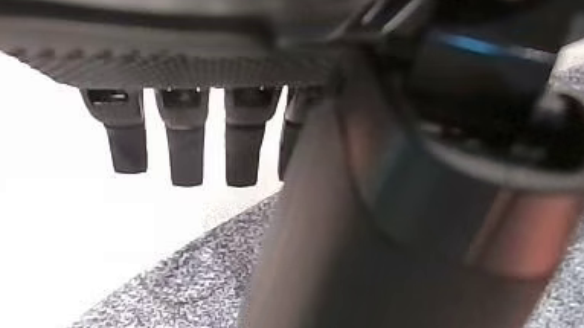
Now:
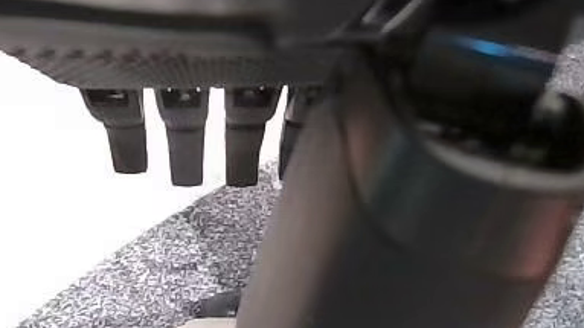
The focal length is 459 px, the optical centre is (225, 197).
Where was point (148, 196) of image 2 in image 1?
[135, 240]
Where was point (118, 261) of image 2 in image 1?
[105, 311]
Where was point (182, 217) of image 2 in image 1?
[171, 263]
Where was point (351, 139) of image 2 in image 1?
on the gripper
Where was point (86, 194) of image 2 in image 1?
[71, 239]
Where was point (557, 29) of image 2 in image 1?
on the gripper
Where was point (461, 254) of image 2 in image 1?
on the gripper
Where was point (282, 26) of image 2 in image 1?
on the gripper
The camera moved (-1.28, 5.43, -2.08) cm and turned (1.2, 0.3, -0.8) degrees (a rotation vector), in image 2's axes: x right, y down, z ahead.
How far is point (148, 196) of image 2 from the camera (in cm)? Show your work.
In image 1: (135, 240)
Lens distortion: small
Corrected for the turn = (135, 240) rotated by (-1.2, -0.3, 0.8) degrees = (132, 248)
Parallax in y = 248 - 196 = 52 px
Pixels from centre = 248 - 197 = 51 px
Depth = (focal length × move down - pixels from centre × move ahead) / parallax = (459 × 5.43 - 51 × (-2.08)) / 52 = (2492.37 - (-106.08)) / 52 = 2598.45 / 52 = 50.0 cm
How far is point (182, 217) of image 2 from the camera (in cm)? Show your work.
In image 1: (171, 263)
Lens distortion: small
Corrected for the turn = (171, 263) rotated by (-1.2, -0.3, 0.8) degrees = (167, 272)
Parallax in y = 272 - 217 = 55 px
Pixels from centre = 272 - 197 = 75 px
Depth = (focal length × move down - pixels from centre × move ahead) / parallax = (459 × 5.43 - 75 × (-2.08)) / 55 = (2492.37 - (-156)) / 55 = 2648.37 / 55 = 48.2 cm
